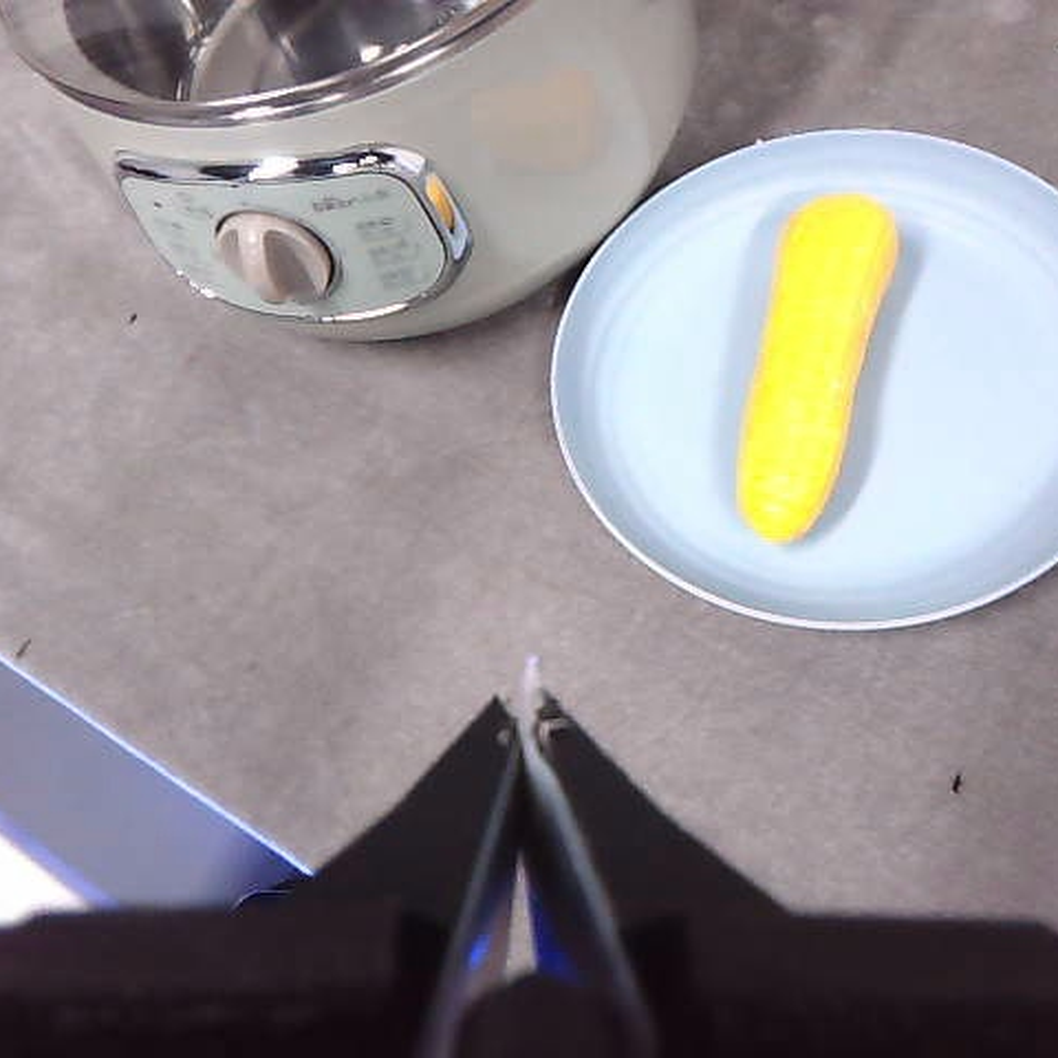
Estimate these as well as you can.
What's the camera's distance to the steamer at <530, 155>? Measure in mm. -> The camera is 338 mm from the steamer at <530, 155>.
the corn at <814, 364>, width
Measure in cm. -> roughly 3.4 cm
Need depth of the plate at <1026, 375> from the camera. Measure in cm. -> The depth is 35.3 cm.
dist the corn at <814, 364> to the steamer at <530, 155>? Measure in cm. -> My estimate is 11.9 cm.
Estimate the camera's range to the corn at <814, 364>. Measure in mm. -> About 333 mm from the camera.
